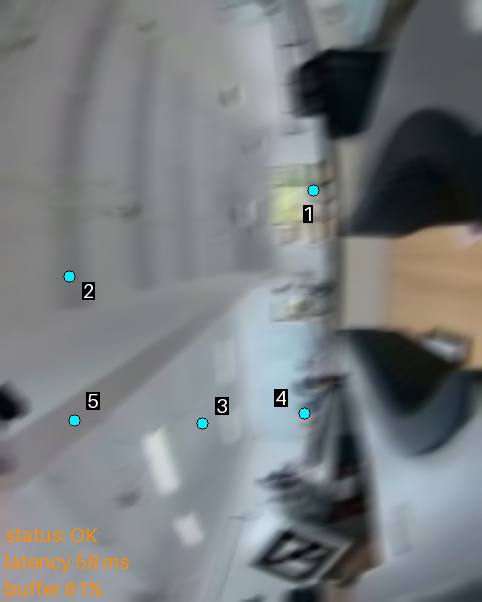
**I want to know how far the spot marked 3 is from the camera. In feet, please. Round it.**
19

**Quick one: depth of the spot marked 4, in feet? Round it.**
20

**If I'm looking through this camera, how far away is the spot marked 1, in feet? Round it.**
20

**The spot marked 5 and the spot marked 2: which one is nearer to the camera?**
spot marked 5

